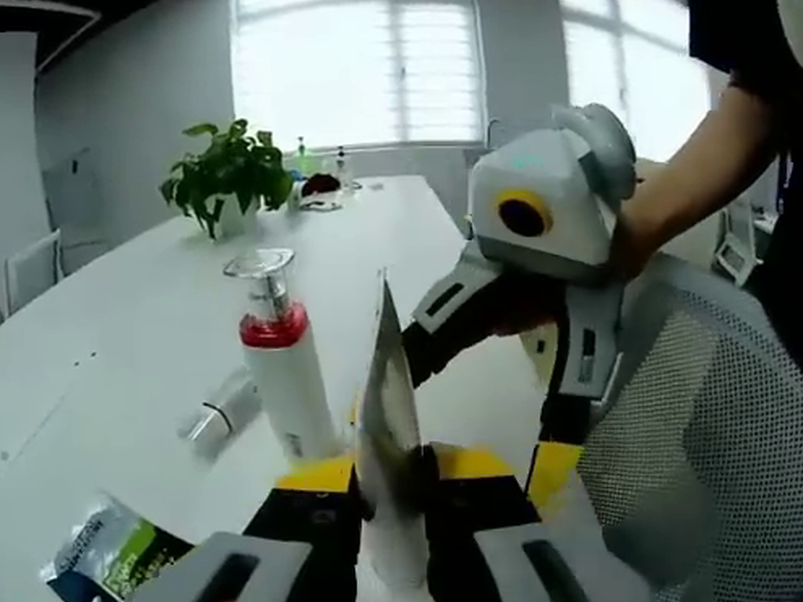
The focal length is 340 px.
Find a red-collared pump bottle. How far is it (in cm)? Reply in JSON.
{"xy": [276, 333], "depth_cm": 18.9}
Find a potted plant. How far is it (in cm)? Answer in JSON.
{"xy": [218, 187], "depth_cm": 78.8}
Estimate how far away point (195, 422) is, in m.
0.251
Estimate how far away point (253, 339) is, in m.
0.190
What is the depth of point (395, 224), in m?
0.865
